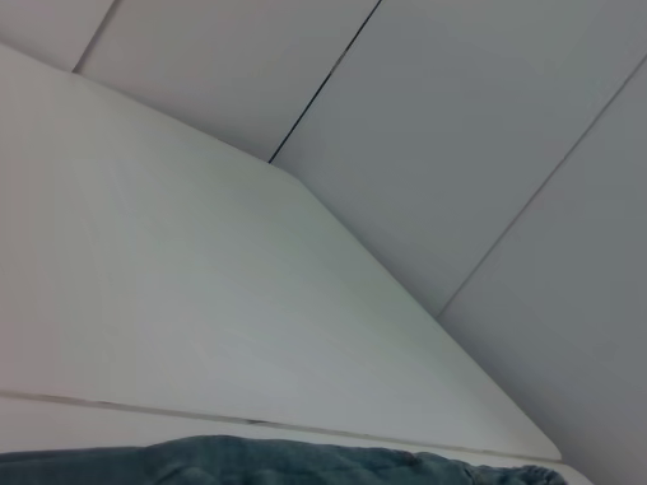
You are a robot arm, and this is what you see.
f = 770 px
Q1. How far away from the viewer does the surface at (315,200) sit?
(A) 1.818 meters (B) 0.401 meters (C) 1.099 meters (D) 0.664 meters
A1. (C)

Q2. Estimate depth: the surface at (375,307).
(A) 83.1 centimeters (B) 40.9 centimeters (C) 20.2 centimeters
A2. (A)

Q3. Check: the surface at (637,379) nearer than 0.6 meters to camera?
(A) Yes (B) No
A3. (B)

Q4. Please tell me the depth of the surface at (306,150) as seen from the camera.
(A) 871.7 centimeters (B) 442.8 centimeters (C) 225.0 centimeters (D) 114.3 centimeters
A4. (D)

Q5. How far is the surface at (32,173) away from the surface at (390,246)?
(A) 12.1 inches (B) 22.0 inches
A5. (B)

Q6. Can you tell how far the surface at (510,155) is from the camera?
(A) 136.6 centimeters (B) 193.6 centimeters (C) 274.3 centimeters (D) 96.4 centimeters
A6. (D)

